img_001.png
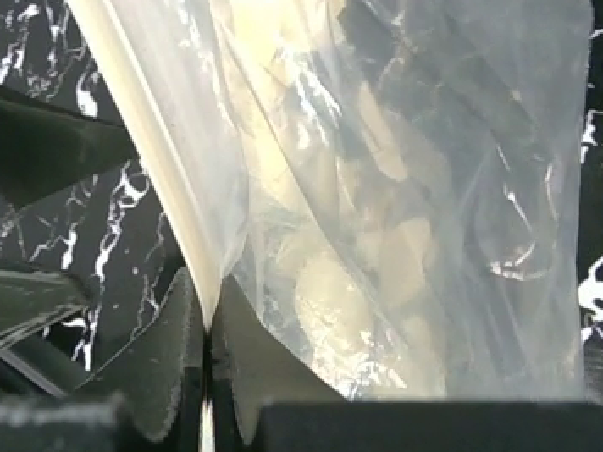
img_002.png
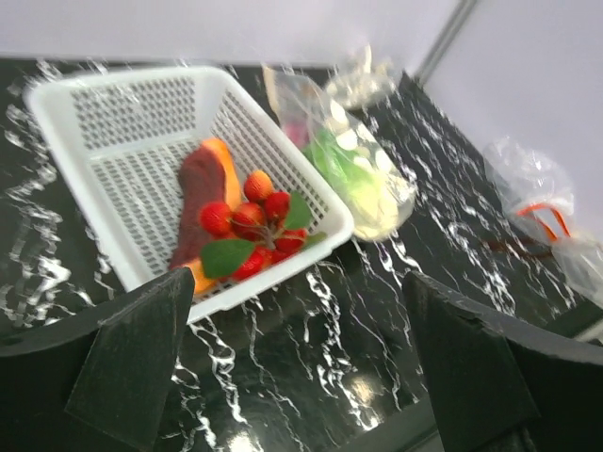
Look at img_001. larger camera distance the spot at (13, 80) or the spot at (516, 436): the spot at (13, 80)
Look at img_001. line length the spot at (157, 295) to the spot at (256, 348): 34.6 cm
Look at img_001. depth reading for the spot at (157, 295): 43.2 cm
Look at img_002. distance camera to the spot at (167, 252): 45.9 cm
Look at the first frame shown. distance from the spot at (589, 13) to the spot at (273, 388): 30.6 cm
